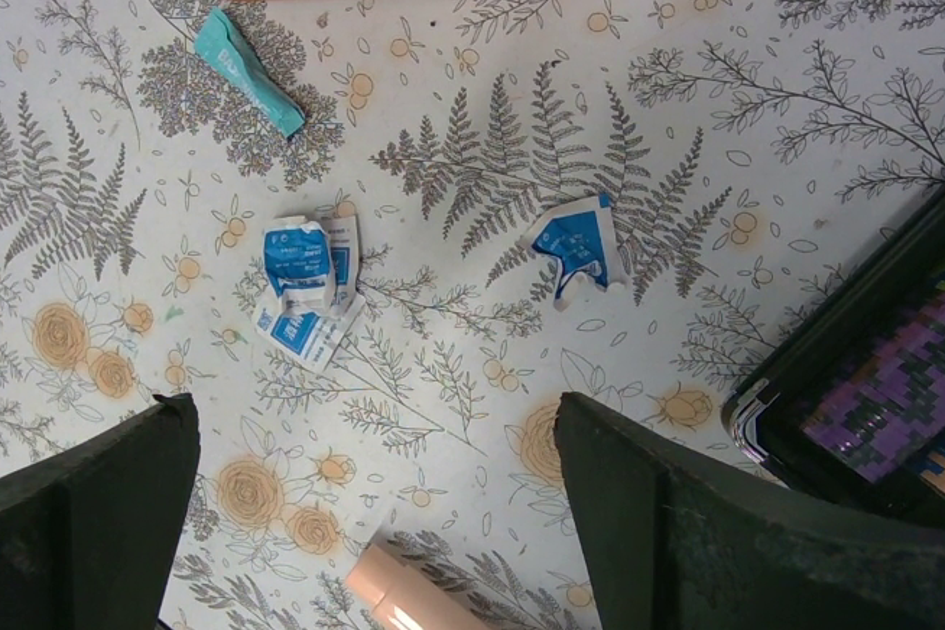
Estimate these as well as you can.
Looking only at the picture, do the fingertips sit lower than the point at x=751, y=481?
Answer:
No.
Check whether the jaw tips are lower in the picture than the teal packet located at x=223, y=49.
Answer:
Yes.
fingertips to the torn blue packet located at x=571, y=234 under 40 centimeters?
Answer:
Yes
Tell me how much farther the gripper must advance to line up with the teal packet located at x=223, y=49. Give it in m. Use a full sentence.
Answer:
Along the gripper's pointing direction, the teal packet located at x=223, y=49 lies ahead of the fingertips by 0.223 meters.
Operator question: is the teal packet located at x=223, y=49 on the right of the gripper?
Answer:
No
